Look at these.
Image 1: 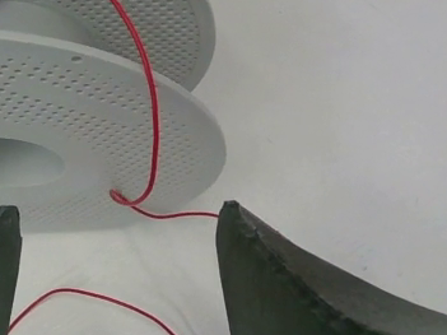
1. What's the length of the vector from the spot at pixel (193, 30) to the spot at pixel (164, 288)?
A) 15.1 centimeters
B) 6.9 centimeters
A
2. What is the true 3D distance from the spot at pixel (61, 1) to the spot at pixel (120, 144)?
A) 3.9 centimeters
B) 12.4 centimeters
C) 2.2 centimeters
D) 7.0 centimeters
D
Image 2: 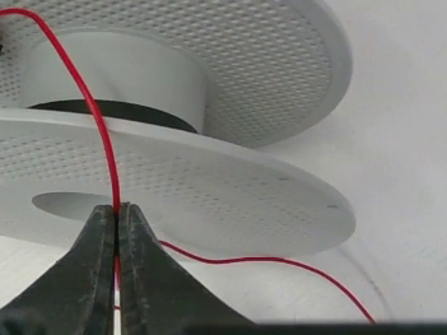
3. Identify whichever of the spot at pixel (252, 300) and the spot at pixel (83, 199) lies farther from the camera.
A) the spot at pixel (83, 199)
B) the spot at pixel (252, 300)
B
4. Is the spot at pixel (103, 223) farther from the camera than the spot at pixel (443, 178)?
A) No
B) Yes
A
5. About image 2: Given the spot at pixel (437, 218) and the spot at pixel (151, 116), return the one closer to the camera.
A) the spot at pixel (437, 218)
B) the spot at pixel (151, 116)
B
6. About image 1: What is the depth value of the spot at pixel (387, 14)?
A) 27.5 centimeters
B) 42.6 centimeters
B
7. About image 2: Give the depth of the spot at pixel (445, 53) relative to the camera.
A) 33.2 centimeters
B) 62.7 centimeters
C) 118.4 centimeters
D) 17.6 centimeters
A
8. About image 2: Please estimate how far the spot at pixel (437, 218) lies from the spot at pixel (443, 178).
2.2 centimeters.
